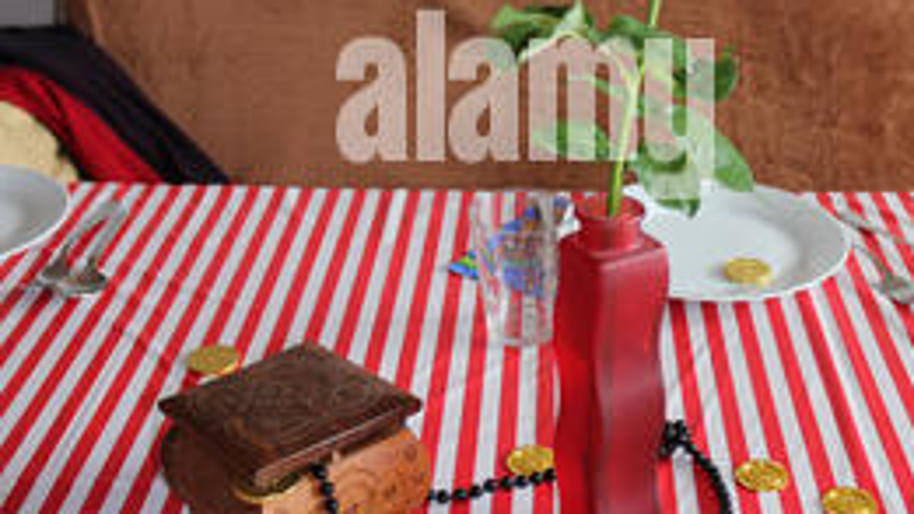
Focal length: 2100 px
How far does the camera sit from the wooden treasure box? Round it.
98 cm
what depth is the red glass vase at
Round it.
99 cm
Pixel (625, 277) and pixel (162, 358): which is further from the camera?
pixel (162, 358)
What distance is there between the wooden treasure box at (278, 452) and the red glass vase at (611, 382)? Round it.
16 cm
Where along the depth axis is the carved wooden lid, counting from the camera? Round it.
102 cm
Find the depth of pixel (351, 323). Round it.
125 cm
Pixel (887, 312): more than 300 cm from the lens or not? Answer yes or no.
no
